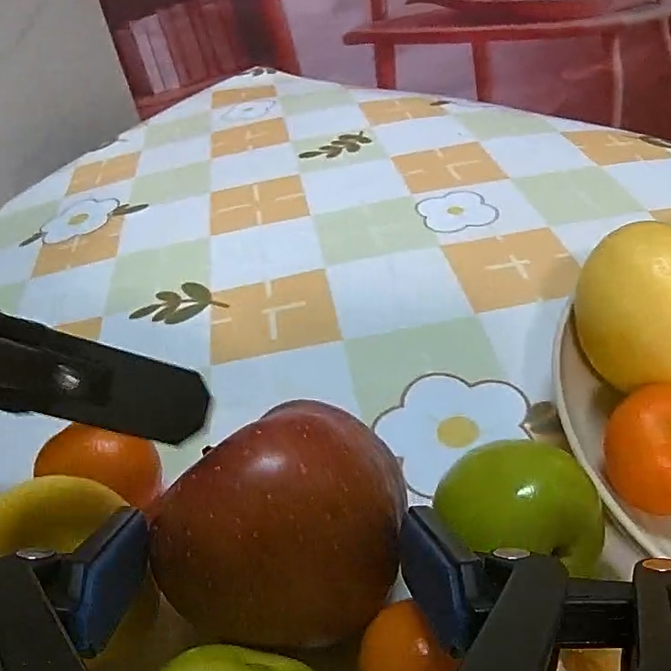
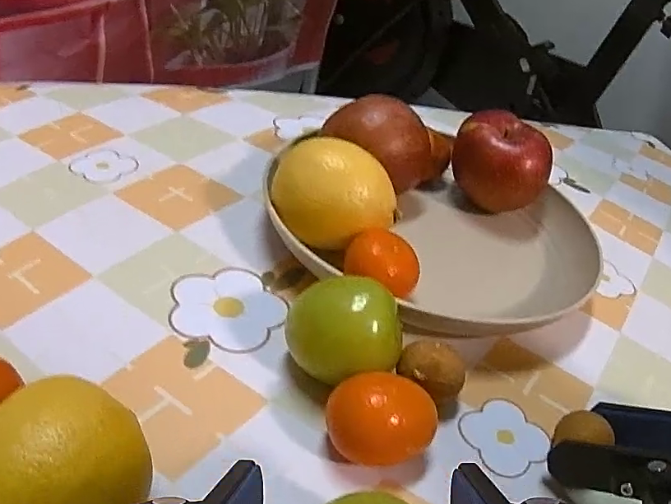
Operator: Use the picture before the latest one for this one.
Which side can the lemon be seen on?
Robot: right
